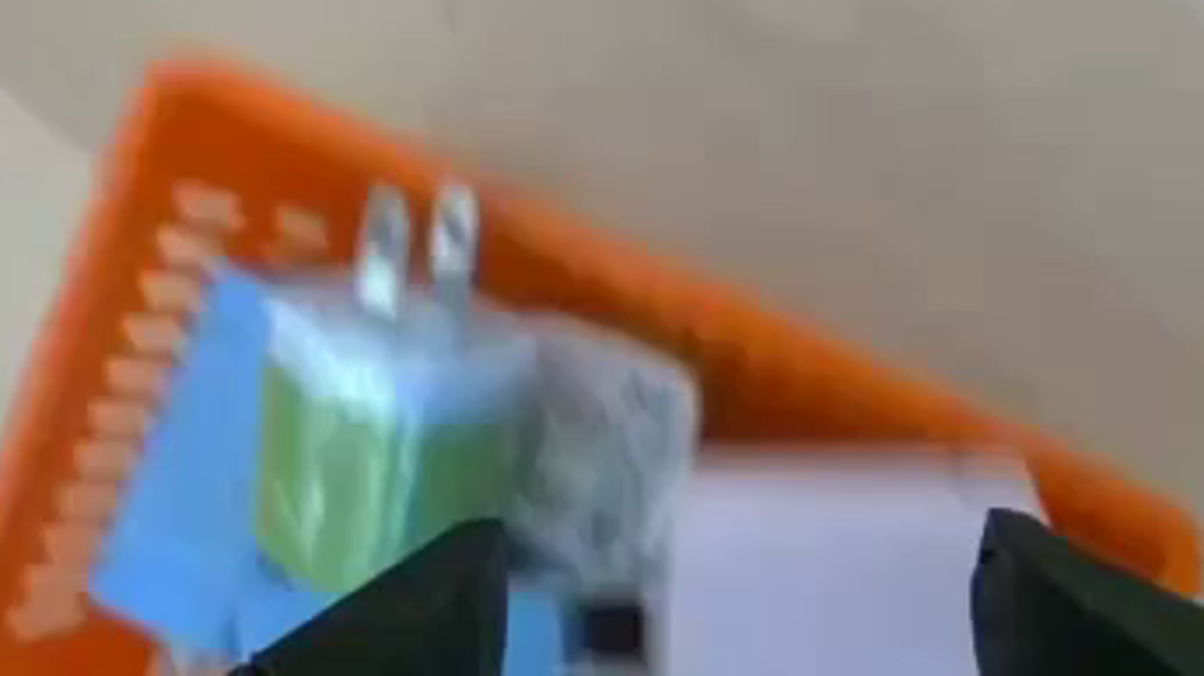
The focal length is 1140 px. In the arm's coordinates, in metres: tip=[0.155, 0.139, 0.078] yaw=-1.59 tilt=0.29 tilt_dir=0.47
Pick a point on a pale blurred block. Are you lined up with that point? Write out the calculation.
Pale blurred block: at (824, 625)
Spot straight below the gripper: (760, 521)
Gap right in the picture ≈ 0.007 m
Gap up in the picture ≈ -0.012 m
Picture right, in the arm's axes = (cos(yaw), sin(yaw)) = (cos(-1.59), sin(-1.59)) = (-0.019, -1.000)
Picture up, in the arm's axes = (-sin(yaw), cos(yaw)) = (1.000, -0.019)
Move = gap right * picture right + gap up * picture up = 0.007 * (-0.019, -1.000) + (-0.012) * (1.000, -0.019) = (-0.012, -0.007) m
New position = tip + move = (0.155, 0.139) + (-0.012, -0.007) = (0.143, 0.132) m
Length of the move = sqrt((-0.012)^2 + (-0.007)^2) = 0.014 m
Lined up (within 0.02 m)? 0.014 < 0.02, so yes
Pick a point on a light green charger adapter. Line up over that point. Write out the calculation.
Light green charger adapter: at (369, 418)
Spot straight below the gripper: (760, 521)
Gap right in the picture ≈ -0.048 m
Gap up in the picture ≈ 0.010 m
Picture right, in the arm's axes = (cos(yaw), sin(yaw)) = (cos(-1.59), sin(-1.59)) = (-0.019, -1.000)
Picture up, in the arm's axes = (-sin(yaw), cos(yaw)) = (1.000, -0.019)
Move = gap right * picture right + gap up * picture up = -0.048 * (-0.019, -1.000) + 0.010 * (1.000, -0.019) = (0.011, 0.048) m
New position = tip + move = (0.155, 0.139) + (0.011, 0.048) = (0.166, 0.187) m
Length of the move = sqrt(0.011^2 + 0.048^2) = 0.049 m
Lined up to begin with (within 0.02 m)? 0.049 >= 0.02, so no
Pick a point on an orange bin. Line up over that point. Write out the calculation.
Orange bin: at (89, 467)
Spot straight below the gripper: (760, 521)
Gap right in the picture ≈ -0.099 m
Gap up in the picture ≈ -0.001 m
Picture right, in the arm's axes = (cos(yaw), sin(yaw)) = (cos(-1.59), sin(-1.59)) = (-0.019, -1.000)
Picture up, in the arm's axes = (-sin(yaw), cos(yaw)) = (1.000, -0.019)
Move = gap right * picture right + gap up * picture up = -0.099 * (-0.019, -1.000) + (-0.001) * (1.000, -0.019) = (0.001, 0.099) m
New position = tip + move = (0.155, 0.139) + (0.001, 0.099) = (0.156, 0.238) m
Length of the move = sqrt(0.001^2 + 0.099^2) = 0.099 m
Lined up to begin with (within 0.02 m)? 0.099 >= 0.02, so no
